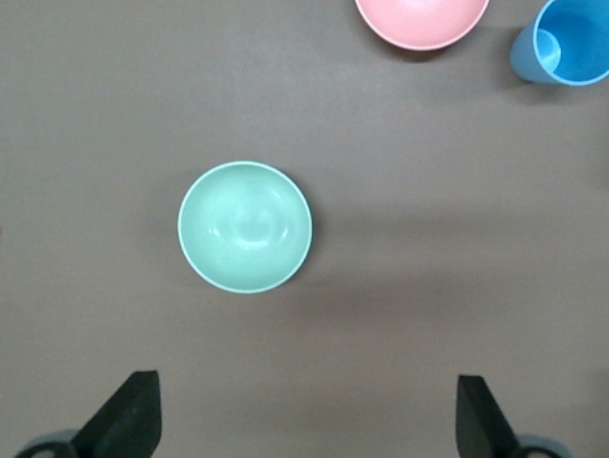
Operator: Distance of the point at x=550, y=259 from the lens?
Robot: approx. 21.5 in
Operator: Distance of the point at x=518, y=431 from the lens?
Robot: approx. 23.1 in
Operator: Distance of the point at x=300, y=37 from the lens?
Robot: approx. 20.6 in
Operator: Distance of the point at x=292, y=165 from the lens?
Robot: approx. 21.7 in
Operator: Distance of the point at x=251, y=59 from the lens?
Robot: approx. 21.0 in
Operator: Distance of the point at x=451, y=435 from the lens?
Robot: approx. 23.3 in
